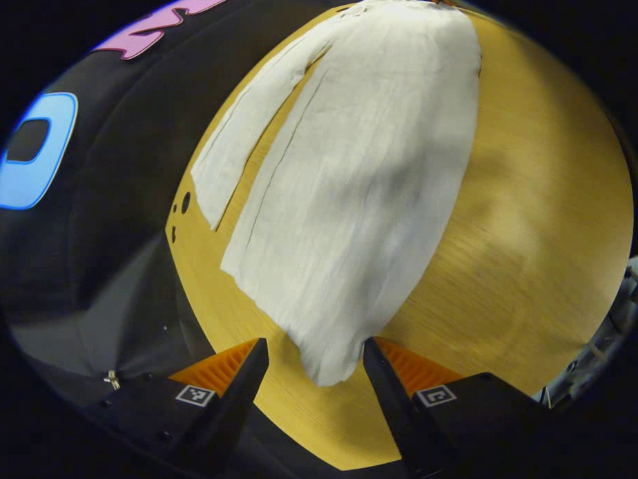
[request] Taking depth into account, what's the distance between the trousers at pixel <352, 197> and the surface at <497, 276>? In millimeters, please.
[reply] 117 mm
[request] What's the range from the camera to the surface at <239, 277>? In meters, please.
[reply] 0.236 m
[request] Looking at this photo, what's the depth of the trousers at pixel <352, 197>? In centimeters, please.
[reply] 15.9 cm
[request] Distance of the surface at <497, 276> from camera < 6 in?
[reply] Yes
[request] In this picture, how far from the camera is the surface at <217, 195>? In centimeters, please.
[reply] 31.6 cm
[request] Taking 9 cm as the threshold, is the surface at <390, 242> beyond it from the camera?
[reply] Yes
